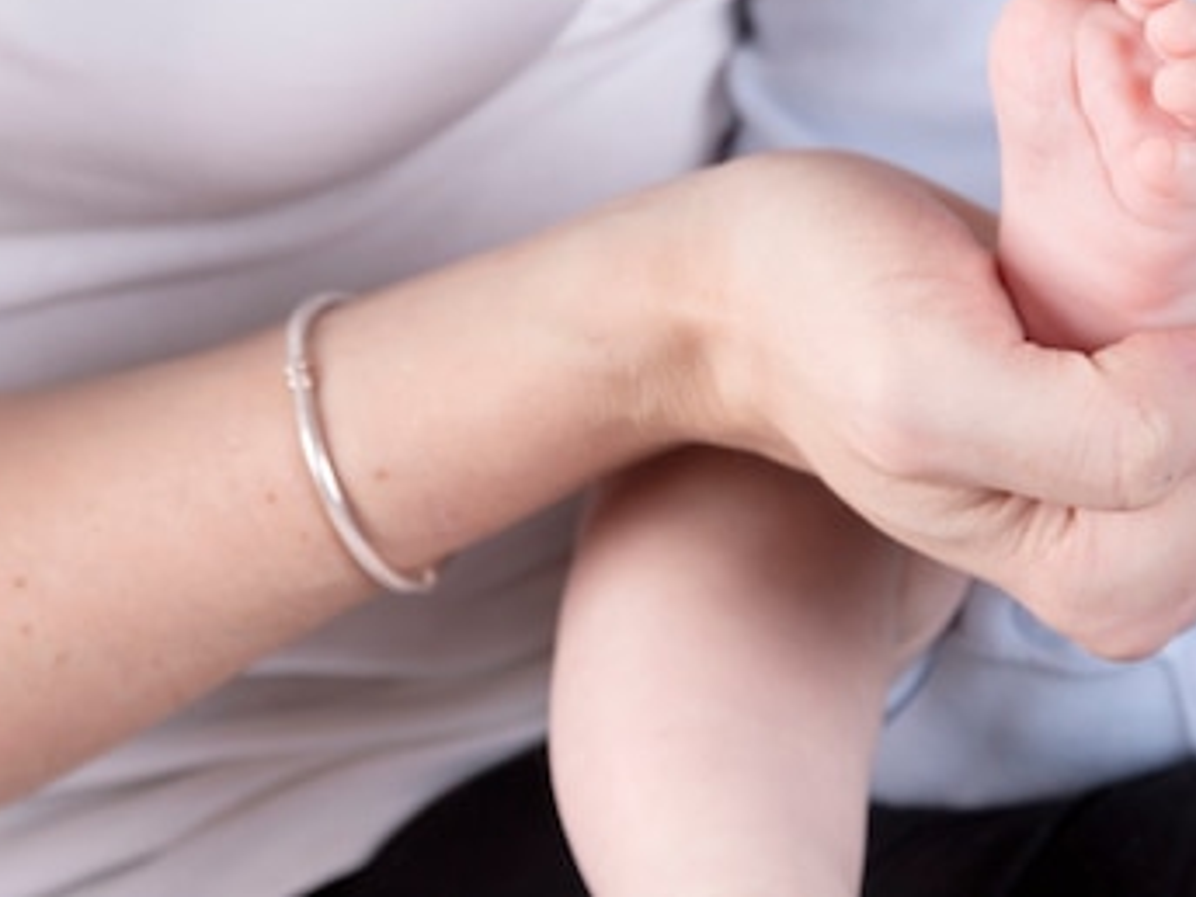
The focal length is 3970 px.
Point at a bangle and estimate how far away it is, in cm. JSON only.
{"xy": [325, 457], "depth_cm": 78.9}
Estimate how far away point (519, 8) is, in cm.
83.7
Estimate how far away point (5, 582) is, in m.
0.787
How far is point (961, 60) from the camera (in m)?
0.936
